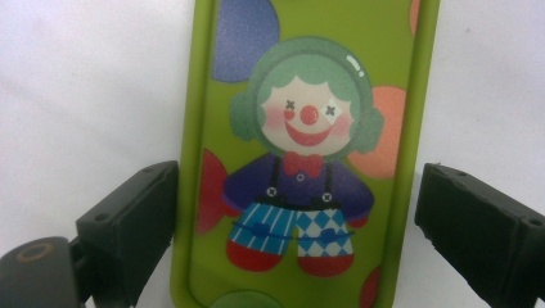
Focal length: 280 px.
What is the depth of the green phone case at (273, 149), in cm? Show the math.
Actual span ≈ 7.3 cm
Edge pixels: (182, 142), (414, 162)
Span in the image = √((414 - 182)² + (162 - 142)²) = 233 px
Depth = focal length · actual span / span in the image = 280 · 7.3 / 233 = 8.8 cm
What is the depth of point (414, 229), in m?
0.111
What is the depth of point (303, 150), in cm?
9.2
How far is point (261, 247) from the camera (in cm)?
9.3
